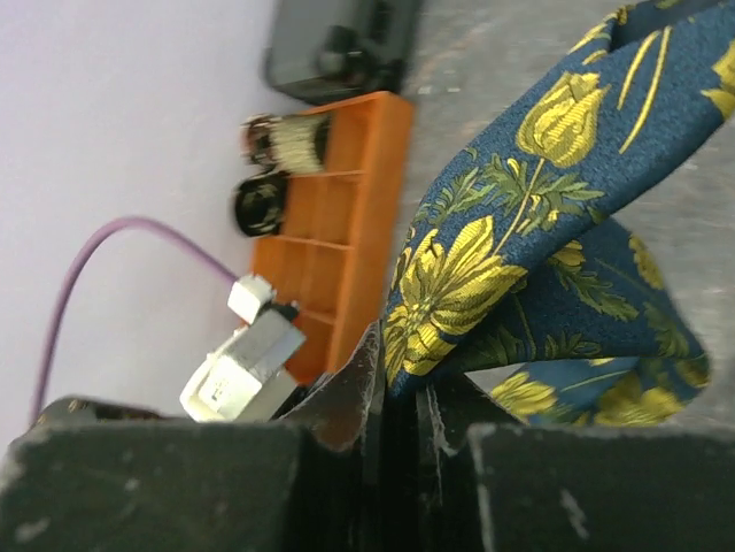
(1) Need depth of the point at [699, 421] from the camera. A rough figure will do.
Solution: 29 cm
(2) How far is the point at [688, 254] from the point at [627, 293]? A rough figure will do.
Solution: 24 cm
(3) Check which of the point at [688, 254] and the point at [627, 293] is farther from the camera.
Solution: The point at [688, 254]
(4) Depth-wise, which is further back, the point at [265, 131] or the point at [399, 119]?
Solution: The point at [265, 131]
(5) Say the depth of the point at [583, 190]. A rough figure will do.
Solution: 8 cm
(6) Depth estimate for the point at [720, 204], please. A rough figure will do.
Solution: 30 cm
